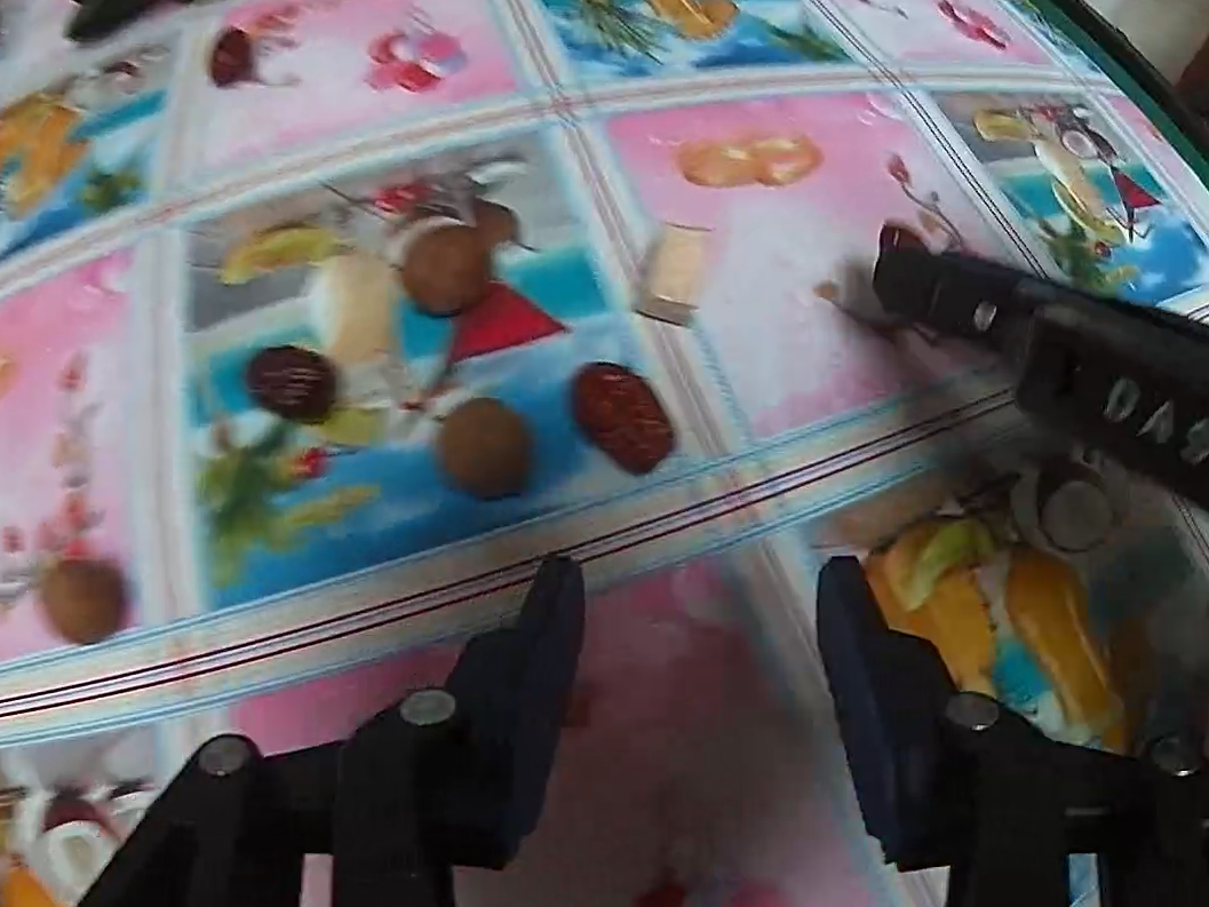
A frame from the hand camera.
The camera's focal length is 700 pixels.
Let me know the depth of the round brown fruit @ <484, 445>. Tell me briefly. 14.8 centimeters.
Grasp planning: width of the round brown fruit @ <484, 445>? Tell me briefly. About 2.2 centimeters, judging by the image.
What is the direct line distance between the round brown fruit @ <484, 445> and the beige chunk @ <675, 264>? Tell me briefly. Looks like 6.8 centimeters.
